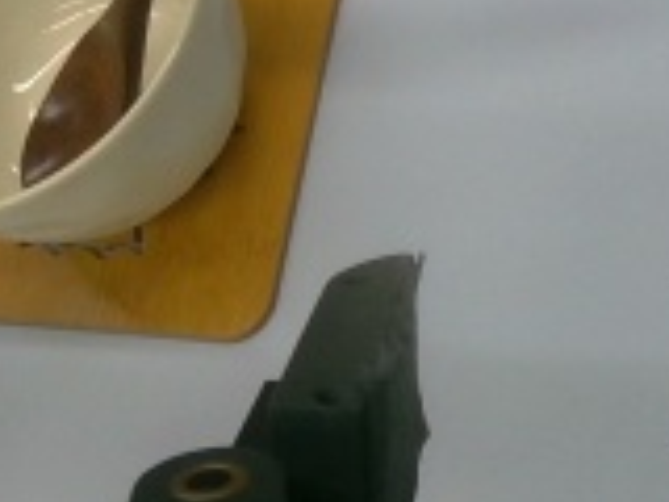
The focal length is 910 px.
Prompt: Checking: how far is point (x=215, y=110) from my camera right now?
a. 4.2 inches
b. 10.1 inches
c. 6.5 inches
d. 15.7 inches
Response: b

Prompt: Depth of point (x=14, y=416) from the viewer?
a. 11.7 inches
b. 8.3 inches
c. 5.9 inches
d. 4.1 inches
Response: a

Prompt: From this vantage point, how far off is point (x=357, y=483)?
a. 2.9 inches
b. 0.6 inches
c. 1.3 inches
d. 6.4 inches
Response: a

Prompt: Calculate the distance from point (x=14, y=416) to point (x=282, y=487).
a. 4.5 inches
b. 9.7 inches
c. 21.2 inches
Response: b

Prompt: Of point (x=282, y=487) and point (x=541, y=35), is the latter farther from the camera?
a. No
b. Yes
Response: b

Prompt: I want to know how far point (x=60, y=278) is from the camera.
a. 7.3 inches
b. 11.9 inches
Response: b

